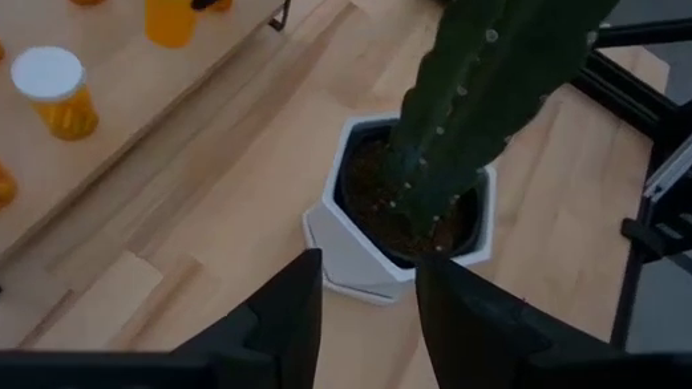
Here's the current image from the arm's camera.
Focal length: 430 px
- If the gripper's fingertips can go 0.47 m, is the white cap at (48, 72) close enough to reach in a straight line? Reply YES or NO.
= YES
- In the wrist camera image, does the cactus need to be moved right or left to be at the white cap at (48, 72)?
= left
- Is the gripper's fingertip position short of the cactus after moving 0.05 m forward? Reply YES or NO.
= YES
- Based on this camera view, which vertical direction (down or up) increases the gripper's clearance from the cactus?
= down
